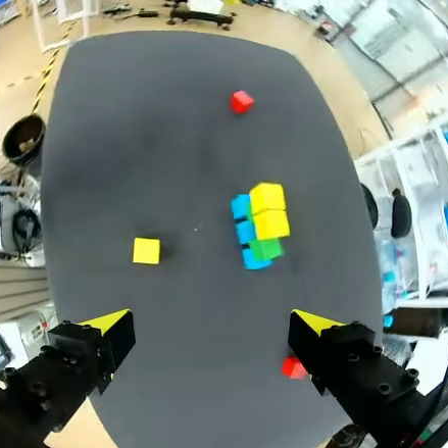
<question>Is the small yellow cube @ x=270, y=224 wider than 3 inches in width?
(A) Yes
(B) No</question>
<answer>B</answer>
<question>When the small yellow cube @ x=270, y=224 is moved to the red cube @ x=241, y=102, is the motion up or down in the image?
(A) up
(B) down</question>
<answer>A</answer>
<question>Toward the green cube @ x=264, y=249, does the red cube @ x=241, y=102 need to move up or down in the image?
(A) down
(B) up</question>
<answer>A</answer>
